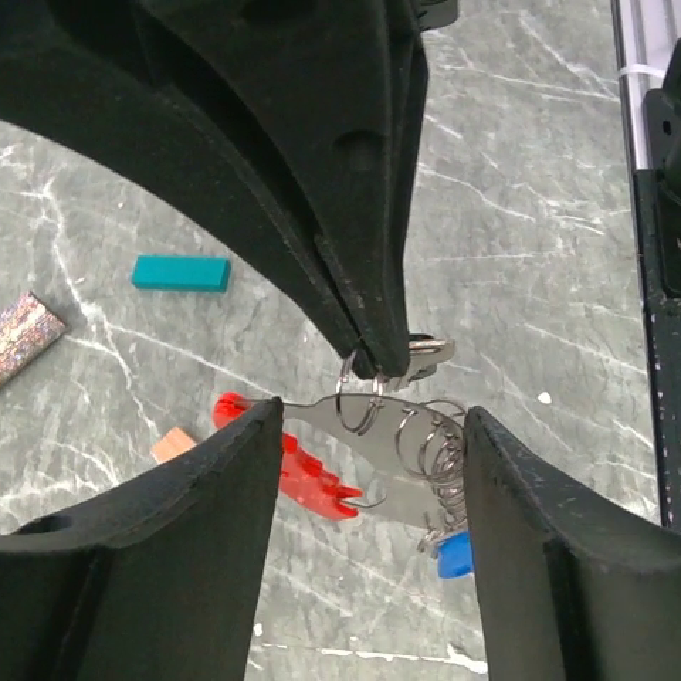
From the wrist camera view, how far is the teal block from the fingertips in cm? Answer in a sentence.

That's about 38.8 centimeters.

